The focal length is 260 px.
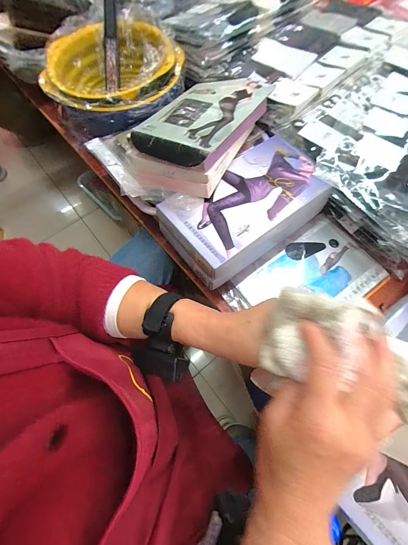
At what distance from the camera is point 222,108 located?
1.413 ft

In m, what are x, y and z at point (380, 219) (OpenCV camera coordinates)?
(0.279, -0.084, 0.416)

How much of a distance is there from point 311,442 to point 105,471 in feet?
0.54

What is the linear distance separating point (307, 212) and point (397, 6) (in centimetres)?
105.1

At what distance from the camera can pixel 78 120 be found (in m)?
0.53

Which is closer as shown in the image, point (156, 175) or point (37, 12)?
point (156, 175)

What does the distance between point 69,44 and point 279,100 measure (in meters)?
0.48

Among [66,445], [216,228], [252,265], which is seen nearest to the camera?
[66,445]

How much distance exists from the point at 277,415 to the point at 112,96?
55.3cm

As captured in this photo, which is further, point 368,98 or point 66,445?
point 368,98

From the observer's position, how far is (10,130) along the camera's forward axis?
4.075 ft

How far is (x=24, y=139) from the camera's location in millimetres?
1255

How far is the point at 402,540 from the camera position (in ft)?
0.85

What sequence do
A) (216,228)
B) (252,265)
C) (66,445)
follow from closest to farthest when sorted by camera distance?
1. (66,445)
2. (216,228)
3. (252,265)

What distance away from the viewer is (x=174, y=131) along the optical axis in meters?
0.39

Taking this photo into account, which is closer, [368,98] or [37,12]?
[368,98]

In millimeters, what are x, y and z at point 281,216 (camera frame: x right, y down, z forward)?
(120, -87, 406)

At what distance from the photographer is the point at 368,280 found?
47.7 cm

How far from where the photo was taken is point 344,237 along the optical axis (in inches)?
20.29

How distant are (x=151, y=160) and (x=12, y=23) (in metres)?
0.58

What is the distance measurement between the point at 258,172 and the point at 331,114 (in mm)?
183

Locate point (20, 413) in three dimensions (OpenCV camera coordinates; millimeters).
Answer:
(-117, 90, 169)

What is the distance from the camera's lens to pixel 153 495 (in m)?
0.32
